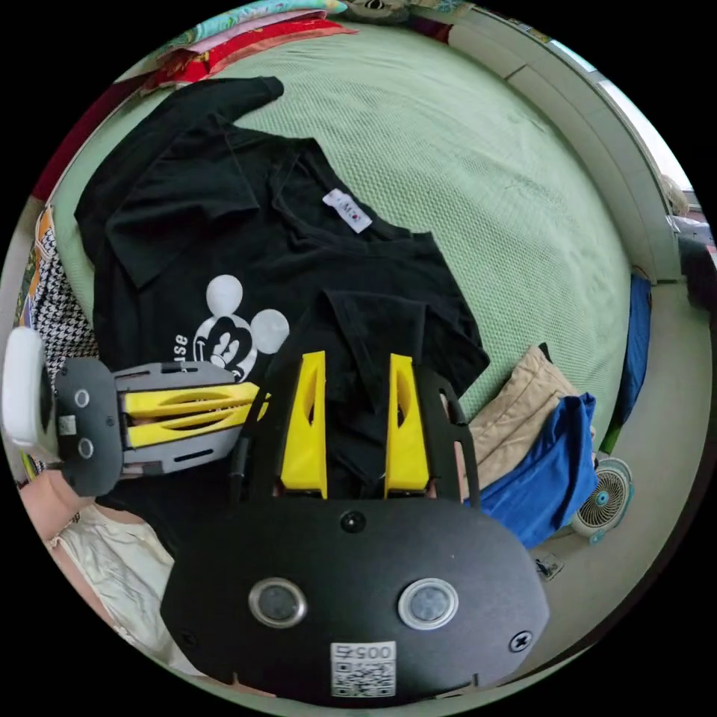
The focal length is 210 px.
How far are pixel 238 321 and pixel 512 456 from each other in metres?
0.362

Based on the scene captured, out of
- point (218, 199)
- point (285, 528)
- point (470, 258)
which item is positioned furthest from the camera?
point (470, 258)

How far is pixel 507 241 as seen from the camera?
252 millimetres

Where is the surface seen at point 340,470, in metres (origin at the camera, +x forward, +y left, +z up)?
(0.242, 0.026, -0.136)

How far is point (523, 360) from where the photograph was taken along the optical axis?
0.238 meters

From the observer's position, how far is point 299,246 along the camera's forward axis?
0.687ft

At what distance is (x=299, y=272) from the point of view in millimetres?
216

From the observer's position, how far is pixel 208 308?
8.09 inches

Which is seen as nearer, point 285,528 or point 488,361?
point 285,528

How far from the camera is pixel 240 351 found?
22.0 centimetres

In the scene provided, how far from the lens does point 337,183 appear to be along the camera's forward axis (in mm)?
204

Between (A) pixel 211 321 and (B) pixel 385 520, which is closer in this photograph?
(B) pixel 385 520

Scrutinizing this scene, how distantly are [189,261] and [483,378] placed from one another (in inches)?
16.74

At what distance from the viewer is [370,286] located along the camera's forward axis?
22.9 cm

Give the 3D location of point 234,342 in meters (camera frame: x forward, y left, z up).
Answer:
(0.218, 0.147, 0.024)

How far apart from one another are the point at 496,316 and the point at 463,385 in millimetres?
118

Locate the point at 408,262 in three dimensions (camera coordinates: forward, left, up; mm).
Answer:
(229, -57, 120)

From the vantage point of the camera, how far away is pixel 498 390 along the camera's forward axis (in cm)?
27.3

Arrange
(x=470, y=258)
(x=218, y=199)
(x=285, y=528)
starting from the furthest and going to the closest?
(x=470, y=258) > (x=218, y=199) > (x=285, y=528)

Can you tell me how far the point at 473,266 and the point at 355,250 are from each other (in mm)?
166

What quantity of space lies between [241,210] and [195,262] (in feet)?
0.281

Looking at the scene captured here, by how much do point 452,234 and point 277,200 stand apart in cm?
23.1

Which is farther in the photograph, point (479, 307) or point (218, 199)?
point (479, 307)
